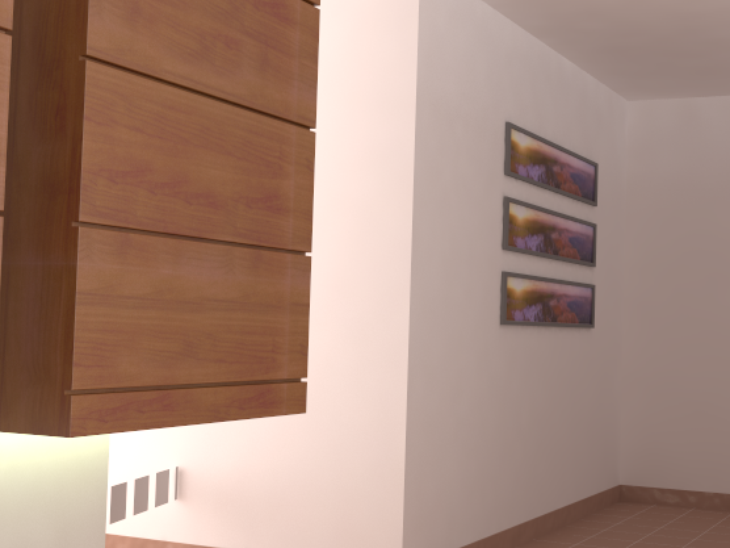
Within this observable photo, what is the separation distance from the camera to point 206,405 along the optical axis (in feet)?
9.12

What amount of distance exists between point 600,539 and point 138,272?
3867mm

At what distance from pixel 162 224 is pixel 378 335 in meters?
2.07

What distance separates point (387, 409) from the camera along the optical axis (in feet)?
15.0

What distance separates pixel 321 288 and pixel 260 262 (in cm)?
177

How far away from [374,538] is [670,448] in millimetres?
3034

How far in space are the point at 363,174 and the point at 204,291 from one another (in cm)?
199

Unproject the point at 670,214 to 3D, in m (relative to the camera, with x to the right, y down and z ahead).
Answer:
(1.88, -0.36, 7.07)

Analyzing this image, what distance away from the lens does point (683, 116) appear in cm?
706

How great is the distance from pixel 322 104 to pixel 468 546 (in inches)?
78.3

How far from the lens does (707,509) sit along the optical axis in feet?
22.4

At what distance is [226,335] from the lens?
2.85 metres

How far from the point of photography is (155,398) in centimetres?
262

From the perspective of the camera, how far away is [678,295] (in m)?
7.02

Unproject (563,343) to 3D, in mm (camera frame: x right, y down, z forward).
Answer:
(1065, 373, 6175)

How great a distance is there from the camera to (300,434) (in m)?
4.75

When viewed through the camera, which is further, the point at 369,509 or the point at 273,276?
the point at 369,509

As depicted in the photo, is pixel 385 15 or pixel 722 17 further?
pixel 722 17

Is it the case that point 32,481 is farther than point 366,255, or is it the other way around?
point 366,255

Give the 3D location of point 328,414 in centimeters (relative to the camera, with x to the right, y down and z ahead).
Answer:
(-14, 56, 469)

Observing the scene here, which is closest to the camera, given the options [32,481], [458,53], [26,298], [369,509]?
[26,298]

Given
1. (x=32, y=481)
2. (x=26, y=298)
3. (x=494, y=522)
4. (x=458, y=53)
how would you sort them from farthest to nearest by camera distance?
1. (x=494, y=522)
2. (x=458, y=53)
3. (x=32, y=481)
4. (x=26, y=298)

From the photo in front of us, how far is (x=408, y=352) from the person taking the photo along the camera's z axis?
4.55 m
